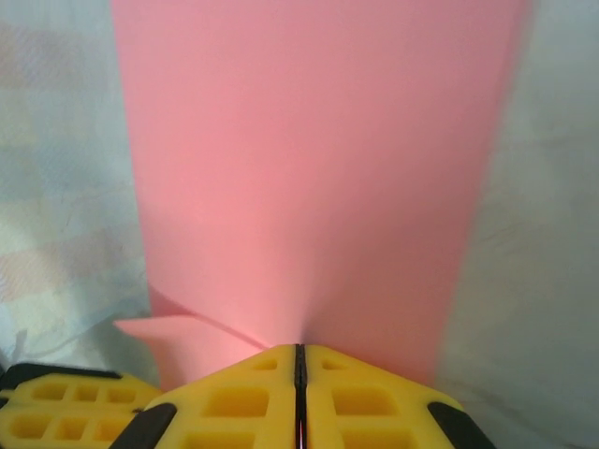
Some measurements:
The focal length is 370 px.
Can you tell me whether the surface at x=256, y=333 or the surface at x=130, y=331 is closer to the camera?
The surface at x=256, y=333 sits closer.
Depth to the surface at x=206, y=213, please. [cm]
Roughly 10.4cm.
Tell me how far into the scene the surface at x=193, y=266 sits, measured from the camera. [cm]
The surface at x=193, y=266 sits about 11.6cm away.
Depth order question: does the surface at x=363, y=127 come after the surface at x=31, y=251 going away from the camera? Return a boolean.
false
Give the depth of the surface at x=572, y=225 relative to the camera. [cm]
I'd estimate 5.3cm.
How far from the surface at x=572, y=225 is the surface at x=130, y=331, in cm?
Approximately 15.9cm.
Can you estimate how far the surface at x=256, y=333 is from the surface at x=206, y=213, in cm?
Straight line: 3.7cm.
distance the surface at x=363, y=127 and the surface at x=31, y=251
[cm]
23.1cm
